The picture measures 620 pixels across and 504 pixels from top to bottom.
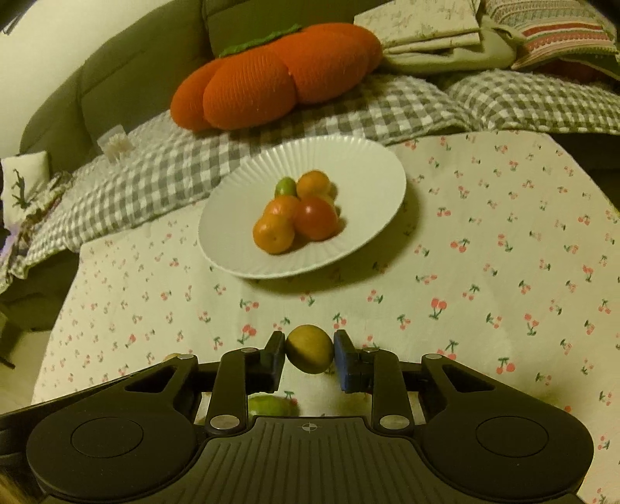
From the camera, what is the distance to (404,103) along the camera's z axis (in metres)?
0.340

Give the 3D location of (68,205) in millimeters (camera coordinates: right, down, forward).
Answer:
(-602, -155, 518)

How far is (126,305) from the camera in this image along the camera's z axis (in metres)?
0.304

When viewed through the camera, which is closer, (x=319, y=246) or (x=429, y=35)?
(x=319, y=246)

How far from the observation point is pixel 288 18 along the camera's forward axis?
1.909 feet

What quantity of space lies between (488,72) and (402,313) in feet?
1.561

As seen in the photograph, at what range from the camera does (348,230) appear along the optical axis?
0.814 ft

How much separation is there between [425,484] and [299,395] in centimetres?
16.3

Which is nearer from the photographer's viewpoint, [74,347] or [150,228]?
[74,347]

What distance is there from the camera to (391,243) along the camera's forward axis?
25.1 cm

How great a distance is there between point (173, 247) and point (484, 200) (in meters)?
0.369

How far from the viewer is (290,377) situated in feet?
0.658

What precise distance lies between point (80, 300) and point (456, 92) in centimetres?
72.3

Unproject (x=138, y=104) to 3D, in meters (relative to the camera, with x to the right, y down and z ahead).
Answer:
(-0.568, -0.539, 0.716)

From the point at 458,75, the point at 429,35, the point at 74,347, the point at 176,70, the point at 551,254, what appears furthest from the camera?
the point at 176,70

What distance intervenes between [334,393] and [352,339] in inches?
1.65

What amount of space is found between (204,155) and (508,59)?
55.3 cm

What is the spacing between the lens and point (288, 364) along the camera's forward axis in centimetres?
20.8

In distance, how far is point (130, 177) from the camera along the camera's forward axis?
0.406 metres

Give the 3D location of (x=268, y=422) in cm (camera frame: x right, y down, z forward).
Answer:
(-1.0, 3.5, 5.8)

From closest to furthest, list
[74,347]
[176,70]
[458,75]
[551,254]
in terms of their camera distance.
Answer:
[551,254] < [74,347] < [458,75] < [176,70]

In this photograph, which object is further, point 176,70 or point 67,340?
point 176,70

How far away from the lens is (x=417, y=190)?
286 mm
